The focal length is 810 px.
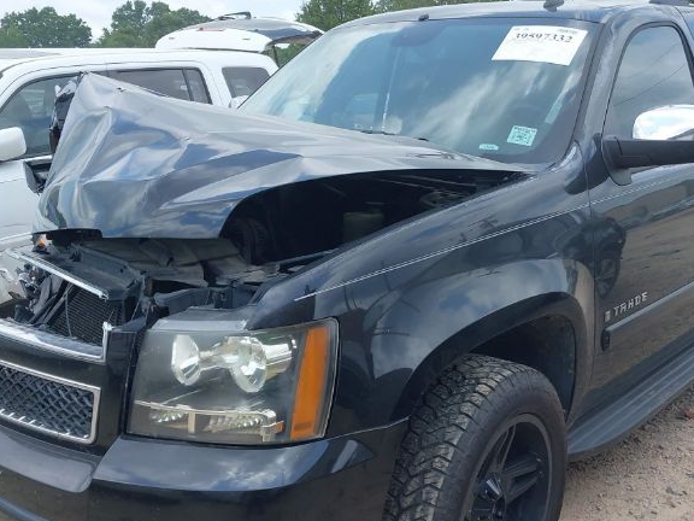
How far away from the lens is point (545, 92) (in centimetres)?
286

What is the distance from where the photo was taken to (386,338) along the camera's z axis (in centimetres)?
194

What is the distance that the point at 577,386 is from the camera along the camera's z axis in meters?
2.66

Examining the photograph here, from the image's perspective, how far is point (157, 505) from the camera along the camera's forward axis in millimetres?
1778

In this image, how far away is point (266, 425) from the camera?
181 cm

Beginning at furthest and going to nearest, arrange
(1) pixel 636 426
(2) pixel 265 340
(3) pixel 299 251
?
1. (1) pixel 636 426
2. (3) pixel 299 251
3. (2) pixel 265 340

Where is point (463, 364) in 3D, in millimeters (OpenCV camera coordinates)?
(327, 293, 2266)

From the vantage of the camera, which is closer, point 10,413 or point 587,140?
point 10,413

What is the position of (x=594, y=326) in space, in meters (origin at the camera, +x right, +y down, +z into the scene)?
(0.82, 0.22, 2.67)

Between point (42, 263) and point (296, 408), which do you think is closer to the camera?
point (296, 408)

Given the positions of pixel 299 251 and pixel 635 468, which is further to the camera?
pixel 635 468

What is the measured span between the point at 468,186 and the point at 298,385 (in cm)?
89

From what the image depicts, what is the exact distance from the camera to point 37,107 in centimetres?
537

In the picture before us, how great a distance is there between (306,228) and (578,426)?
4.29 feet

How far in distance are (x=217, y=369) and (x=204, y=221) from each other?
40 centimetres

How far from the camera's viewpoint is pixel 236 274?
85.5 inches

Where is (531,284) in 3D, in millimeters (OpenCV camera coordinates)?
(532, 68, 2321)

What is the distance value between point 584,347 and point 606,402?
579 millimetres

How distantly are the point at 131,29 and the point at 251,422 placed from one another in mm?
66348

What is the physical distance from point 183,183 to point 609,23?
1.77 m

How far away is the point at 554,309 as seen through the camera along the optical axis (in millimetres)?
2433

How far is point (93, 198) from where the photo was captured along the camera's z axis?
7.53 ft

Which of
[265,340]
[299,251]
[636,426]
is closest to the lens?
[265,340]
